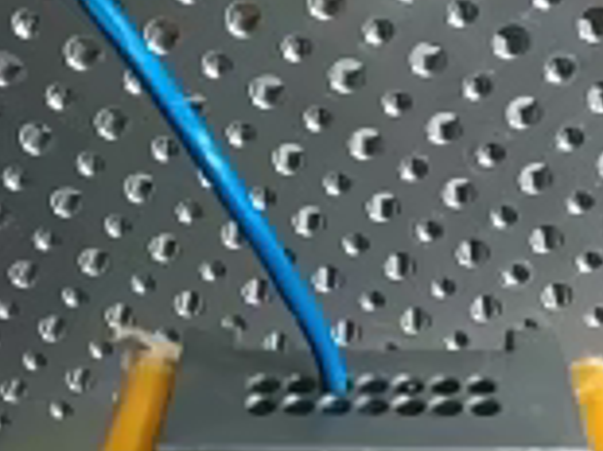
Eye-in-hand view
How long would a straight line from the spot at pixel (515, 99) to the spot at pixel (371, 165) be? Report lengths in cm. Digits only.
4.0
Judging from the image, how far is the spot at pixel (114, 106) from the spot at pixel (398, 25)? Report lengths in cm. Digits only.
7.3
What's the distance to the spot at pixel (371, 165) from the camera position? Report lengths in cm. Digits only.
29.6
